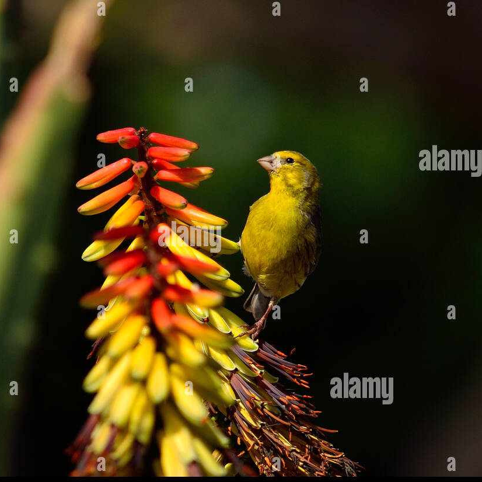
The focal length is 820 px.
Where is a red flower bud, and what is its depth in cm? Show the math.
Position in the image: (108, 198)
Endpoints: (81, 213), (136, 181)
Size in the image = √((136 - 81)² + (213 - 181)²) = 64 px
Real size ≈ 2.9 cm
Distance = focal length × real size / size in the image = 820 × 2.9 / 64 = 37.2 cm
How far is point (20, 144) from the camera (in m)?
0.35
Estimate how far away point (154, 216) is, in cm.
37.6
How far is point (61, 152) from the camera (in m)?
0.35
